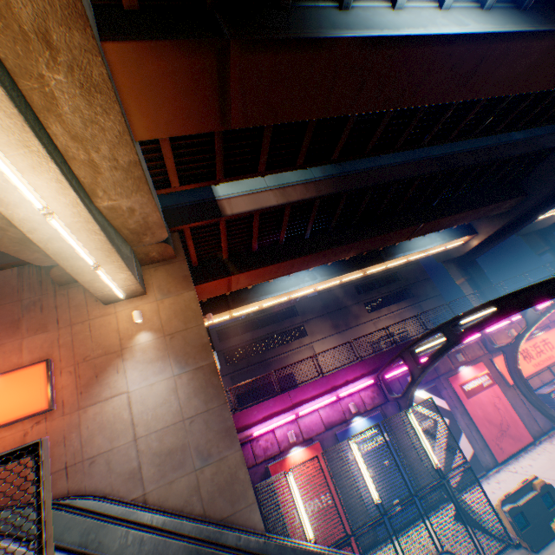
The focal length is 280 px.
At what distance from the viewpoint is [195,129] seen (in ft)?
24.2

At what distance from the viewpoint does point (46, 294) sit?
10492mm

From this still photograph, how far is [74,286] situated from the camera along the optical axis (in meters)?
10.8

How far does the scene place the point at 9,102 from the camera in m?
4.31

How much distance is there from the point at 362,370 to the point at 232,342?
22897 millimetres

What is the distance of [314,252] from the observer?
56.7 ft

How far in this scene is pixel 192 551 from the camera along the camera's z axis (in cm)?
608

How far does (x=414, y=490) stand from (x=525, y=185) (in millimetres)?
25446

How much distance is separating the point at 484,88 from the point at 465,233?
67.8ft

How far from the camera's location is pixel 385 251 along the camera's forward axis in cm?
2502

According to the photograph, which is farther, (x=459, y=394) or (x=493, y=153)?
(x=493, y=153)

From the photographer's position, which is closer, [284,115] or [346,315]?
[284,115]

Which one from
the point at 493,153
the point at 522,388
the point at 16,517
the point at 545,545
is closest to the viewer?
the point at 16,517

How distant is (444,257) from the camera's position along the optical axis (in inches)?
1255

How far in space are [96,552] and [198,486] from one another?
4.24m

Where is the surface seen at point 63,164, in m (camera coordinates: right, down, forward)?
(-4.44, -2.35, 5.77)

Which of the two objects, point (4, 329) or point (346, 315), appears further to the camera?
point (346, 315)

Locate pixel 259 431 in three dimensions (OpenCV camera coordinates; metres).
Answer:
(-0.83, 7.15, 12.88)

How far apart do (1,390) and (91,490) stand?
4.27 meters

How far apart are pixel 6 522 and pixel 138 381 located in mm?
9066

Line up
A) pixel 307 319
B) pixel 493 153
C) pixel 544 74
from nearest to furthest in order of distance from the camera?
pixel 544 74 < pixel 493 153 < pixel 307 319

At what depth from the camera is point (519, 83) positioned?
10547 millimetres

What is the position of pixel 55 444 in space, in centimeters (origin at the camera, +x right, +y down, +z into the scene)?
(-683, 513, 852)
